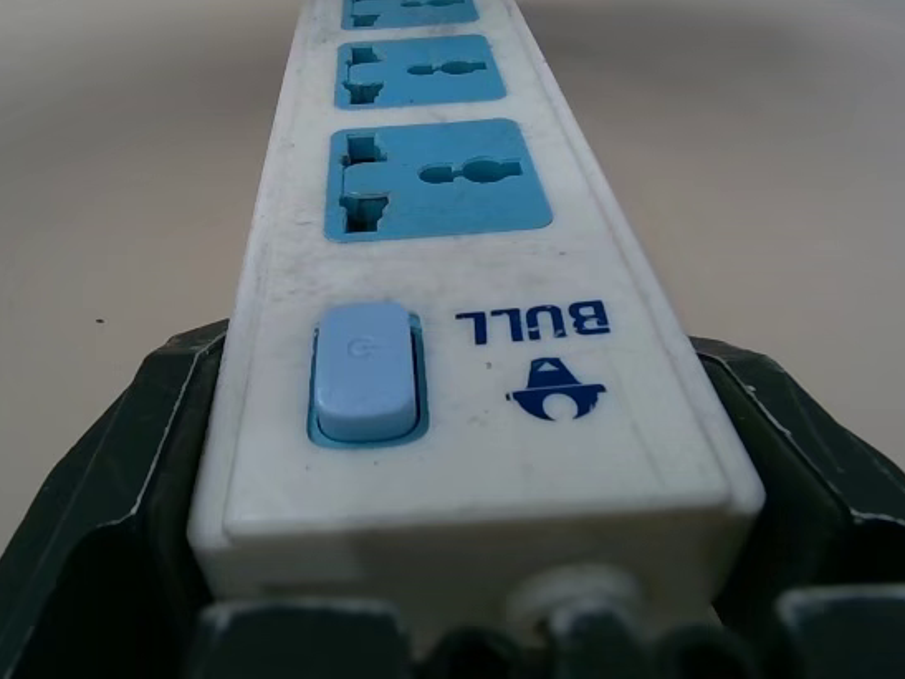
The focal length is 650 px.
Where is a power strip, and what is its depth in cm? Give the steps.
Position in the image: (450, 232)
Edge pixels: (246, 260), (693, 353)
Size in pixels = √((693 - 246)² + (353 - 260)²) = 457 px
Real size ≈ 5.5 cm
Distance from the camera = focal length × real size / size in pixels = 650 × 5.5 / 457 = 7.8 cm
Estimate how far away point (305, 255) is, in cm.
8.5
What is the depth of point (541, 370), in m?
0.07
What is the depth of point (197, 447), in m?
0.07
